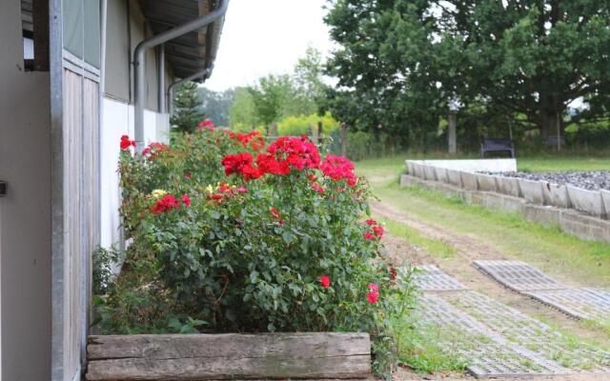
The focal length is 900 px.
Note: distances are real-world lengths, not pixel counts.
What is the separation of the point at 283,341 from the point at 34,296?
55.0 inches

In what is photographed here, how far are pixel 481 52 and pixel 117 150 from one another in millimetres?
22376

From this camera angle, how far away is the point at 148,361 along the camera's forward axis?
480 centimetres

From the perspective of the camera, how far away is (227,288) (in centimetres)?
518

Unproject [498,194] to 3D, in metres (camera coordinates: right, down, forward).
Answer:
(3.38, 0.07, 15.71)

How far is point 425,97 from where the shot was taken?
31188 millimetres

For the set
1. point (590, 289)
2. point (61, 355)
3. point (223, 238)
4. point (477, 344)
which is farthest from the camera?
point (590, 289)

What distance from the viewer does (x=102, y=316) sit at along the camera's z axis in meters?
5.10

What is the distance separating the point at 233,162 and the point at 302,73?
63.2 meters

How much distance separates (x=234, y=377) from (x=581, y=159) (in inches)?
999

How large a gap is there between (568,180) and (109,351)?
14.1 metres

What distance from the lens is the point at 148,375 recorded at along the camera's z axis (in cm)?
479

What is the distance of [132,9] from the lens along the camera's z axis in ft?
34.8

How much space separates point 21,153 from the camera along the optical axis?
4.09m

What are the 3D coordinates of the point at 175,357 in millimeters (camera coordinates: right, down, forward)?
(-690, 893, 4809)

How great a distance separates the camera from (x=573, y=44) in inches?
1106

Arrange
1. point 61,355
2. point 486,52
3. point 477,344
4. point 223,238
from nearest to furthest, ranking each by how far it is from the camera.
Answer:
point 61,355, point 223,238, point 477,344, point 486,52

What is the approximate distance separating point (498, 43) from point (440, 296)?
2182 cm

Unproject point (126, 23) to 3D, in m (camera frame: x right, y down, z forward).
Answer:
(-1.95, -1.83, 9.84)

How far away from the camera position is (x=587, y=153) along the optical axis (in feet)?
99.7

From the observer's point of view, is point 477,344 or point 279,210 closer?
point 279,210

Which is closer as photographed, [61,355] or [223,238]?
[61,355]

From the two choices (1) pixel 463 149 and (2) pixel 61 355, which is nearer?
(2) pixel 61 355
